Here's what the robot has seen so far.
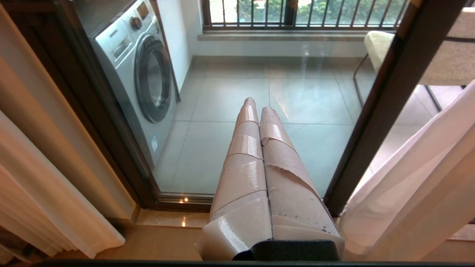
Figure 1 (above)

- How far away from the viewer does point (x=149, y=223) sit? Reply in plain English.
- As far as I can tell, point (x=149, y=223) is 122.4 centimetres from the camera.
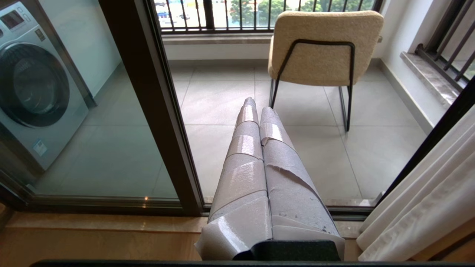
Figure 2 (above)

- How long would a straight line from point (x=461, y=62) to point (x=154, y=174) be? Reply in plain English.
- A string stretched from point (x=461, y=62) to point (x=154, y=174) would measure 192.0 centimetres.
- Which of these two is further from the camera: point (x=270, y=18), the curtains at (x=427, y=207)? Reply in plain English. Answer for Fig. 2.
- Depth comparison of point (x=270, y=18) and the curtains at (x=427, y=207): the farther is point (x=270, y=18).
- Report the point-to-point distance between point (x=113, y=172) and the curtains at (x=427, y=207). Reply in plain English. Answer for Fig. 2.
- The Euclidean distance from point (x=113, y=172) to the curtains at (x=427, y=207) measures 115.2 centimetres.
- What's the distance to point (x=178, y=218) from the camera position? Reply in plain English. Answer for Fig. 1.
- Point (x=178, y=218) is at a depth of 123.3 centimetres.
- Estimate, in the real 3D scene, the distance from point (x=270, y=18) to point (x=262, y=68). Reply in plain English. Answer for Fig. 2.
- The distance separating point (x=270, y=18) and point (x=262, y=68) is roughly 44.4 centimetres.
